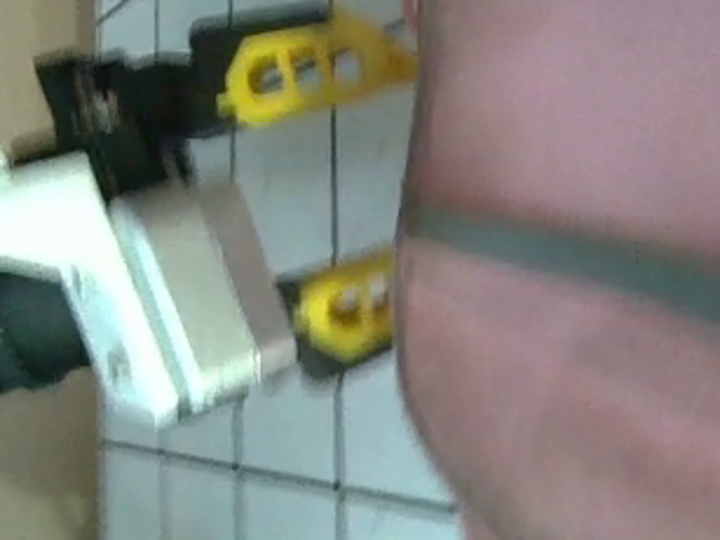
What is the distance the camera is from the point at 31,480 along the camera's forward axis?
2.399ft

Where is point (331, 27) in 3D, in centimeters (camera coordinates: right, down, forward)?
(-0.7, -6.4, 25.3)

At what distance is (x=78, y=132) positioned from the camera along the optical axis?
22.5cm

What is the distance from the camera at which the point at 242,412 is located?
1.651 ft

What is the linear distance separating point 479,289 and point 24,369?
0.126m

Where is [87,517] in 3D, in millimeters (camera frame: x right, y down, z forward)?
(-216, 198, 752)

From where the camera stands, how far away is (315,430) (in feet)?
1.454

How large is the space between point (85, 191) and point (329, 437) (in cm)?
27.5

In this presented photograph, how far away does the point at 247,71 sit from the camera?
0.245m

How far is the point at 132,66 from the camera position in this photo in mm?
234

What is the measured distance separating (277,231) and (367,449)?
0.129m

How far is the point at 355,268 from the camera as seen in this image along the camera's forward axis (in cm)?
26.1

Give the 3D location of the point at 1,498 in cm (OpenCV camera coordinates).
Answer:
(-27.0, 17.4, 71.8)

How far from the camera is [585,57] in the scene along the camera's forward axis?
0.197 m

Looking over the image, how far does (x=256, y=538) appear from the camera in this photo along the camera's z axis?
48.7cm
